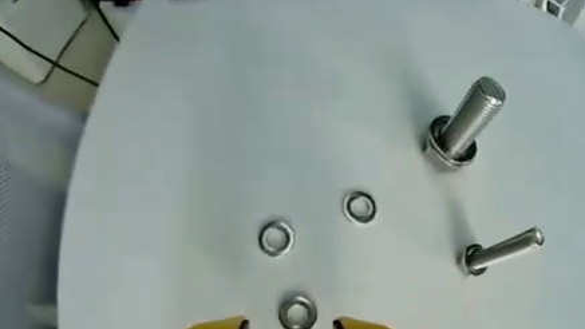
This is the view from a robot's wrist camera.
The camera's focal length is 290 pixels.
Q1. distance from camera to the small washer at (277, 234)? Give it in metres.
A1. The camera is 0.153 m from the small washer at (277, 234).

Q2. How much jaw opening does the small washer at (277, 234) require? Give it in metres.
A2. It measures about 0.020 m.

